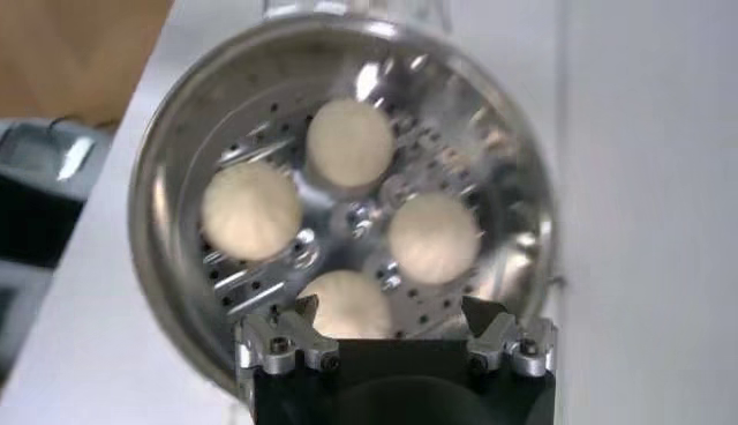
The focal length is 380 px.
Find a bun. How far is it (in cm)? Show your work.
Pixel: (348, 143)
Edge pixels: (310, 123), (389, 163)
Span in the image = sqrt((389 - 310)^2 + (163 - 123)^2) = 89 px
Real span ≈ 7.4 cm
Depth = focal length * real span / span in the image = 380 * 7.4 / 89 = 31.6 cm
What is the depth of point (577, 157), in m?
0.561
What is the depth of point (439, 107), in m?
0.351
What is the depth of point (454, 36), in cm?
60.0
